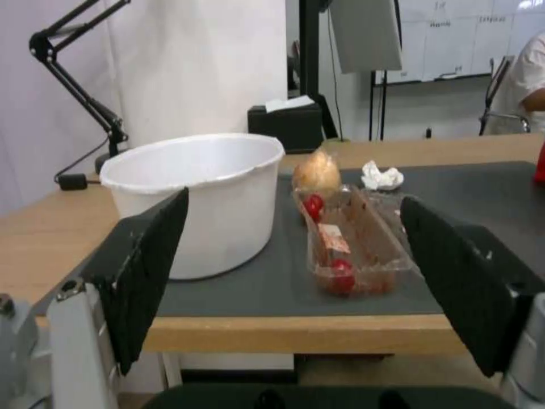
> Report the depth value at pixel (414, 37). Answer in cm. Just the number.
262.6
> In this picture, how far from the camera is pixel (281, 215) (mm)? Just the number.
449
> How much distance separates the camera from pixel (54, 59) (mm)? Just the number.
678
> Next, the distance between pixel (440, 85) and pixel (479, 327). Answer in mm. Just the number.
3351
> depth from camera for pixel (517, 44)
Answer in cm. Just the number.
263.1
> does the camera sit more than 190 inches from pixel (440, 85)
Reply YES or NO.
NO
